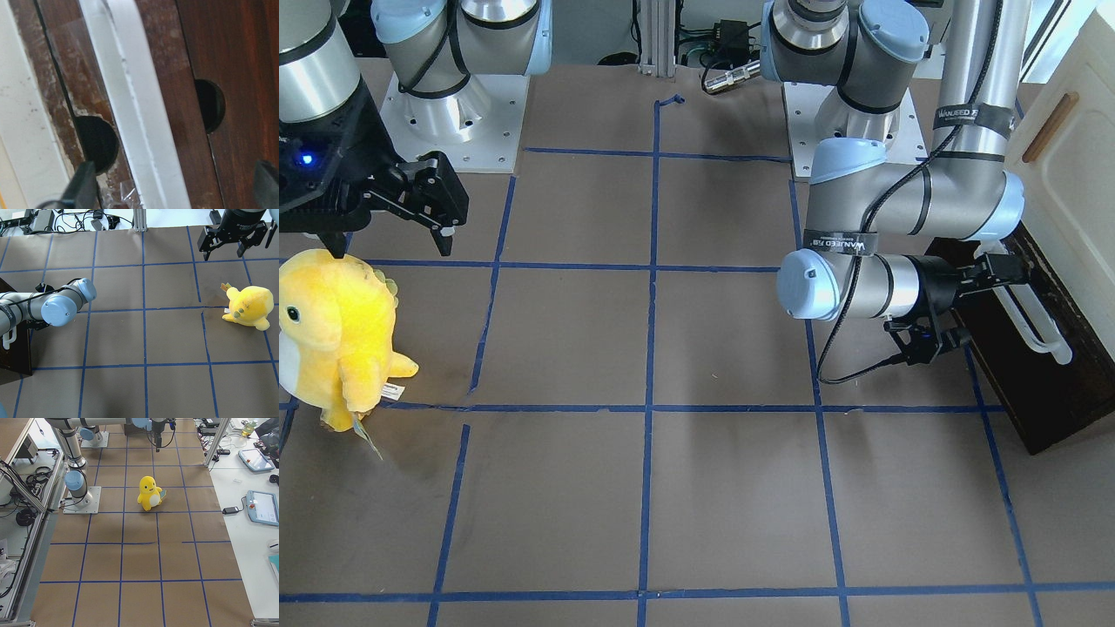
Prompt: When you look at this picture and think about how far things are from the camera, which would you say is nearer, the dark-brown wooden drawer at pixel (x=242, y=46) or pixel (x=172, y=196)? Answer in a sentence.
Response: Between the dark-brown wooden drawer at pixel (x=242, y=46) and pixel (x=172, y=196), the lens is nearest to pixel (x=172, y=196).

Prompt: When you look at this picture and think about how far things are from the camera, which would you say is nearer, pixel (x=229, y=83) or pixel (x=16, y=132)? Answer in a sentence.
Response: Between pixel (x=229, y=83) and pixel (x=16, y=132), the lens is nearest to pixel (x=16, y=132).

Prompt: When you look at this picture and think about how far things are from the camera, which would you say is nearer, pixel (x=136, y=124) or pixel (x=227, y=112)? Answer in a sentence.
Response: Between pixel (x=136, y=124) and pixel (x=227, y=112), the lens is nearest to pixel (x=136, y=124).

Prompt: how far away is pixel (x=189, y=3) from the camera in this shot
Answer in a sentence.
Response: The distance from the camera to pixel (x=189, y=3) is 16.6 centimeters.

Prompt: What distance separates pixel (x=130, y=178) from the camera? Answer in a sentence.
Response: Pixel (x=130, y=178) appears at a camera distance of 17.0 centimeters.

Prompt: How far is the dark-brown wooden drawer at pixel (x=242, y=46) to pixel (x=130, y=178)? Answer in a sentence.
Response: In the real scene, the dark-brown wooden drawer at pixel (x=242, y=46) and pixel (x=130, y=178) are separated by 11.5 centimeters, point to point.

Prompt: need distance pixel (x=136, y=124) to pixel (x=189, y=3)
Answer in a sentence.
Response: The distance from pixel (x=136, y=124) to pixel (x=189, y=3) is 8.3 centimeters.

